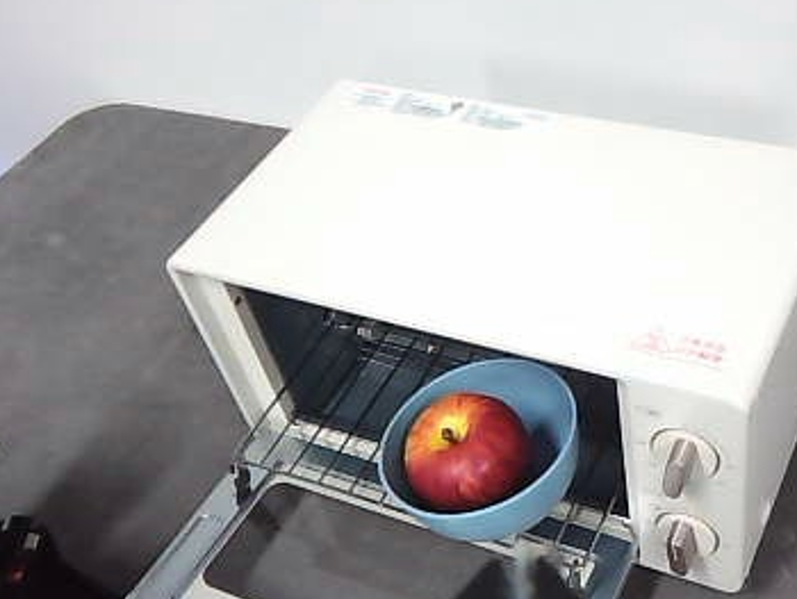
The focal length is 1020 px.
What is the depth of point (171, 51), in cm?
106.0
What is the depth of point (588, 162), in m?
0.64
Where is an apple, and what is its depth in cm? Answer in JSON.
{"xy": [465, 454], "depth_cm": 57.0}
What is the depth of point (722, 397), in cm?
49.5
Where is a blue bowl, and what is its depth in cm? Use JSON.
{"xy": [527, 386], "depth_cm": 61.0}
